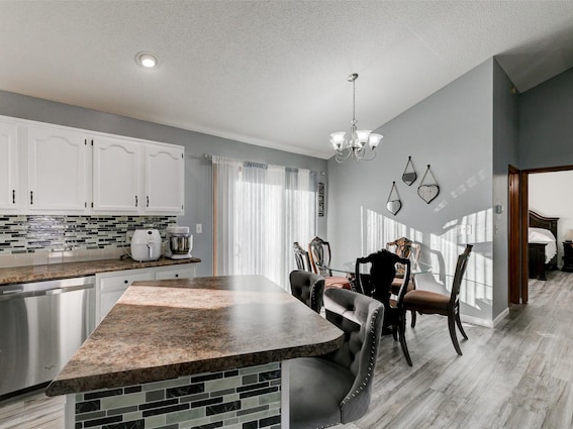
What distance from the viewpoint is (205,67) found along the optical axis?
2.72 metres

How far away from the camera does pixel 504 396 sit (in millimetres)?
2278

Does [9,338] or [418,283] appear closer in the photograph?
[9,338]

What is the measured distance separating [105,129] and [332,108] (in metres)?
2.67

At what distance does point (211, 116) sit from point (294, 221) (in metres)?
2.07

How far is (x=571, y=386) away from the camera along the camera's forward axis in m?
2.43

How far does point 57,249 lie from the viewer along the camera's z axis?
9.08ft

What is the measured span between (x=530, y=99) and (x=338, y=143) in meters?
3.68

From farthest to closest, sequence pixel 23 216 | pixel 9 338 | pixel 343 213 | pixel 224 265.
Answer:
pixel 343 213 → pixel 224 265 → pixel 23 216 → pixel 9 338

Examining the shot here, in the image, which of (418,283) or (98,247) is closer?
(98,247)

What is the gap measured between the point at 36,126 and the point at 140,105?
0.95 metres

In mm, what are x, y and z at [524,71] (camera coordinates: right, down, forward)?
(3177, -1917, 4129)

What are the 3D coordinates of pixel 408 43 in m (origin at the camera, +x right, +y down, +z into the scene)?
(1.21, -1.70, 3.04)

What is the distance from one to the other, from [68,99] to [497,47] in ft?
15.0

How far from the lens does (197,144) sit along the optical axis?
149 inches

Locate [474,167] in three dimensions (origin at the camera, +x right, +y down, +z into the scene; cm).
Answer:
(231, -59, 380)

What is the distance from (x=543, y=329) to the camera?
3644 millimetres

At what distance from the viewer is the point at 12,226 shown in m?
2.54

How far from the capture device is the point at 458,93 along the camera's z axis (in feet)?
13.0

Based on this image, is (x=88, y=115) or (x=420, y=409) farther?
(x=88, y=115)

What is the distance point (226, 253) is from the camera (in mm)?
3908

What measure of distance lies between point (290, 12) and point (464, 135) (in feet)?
9.09

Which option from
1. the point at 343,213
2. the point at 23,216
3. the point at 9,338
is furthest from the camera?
the point at 343,213
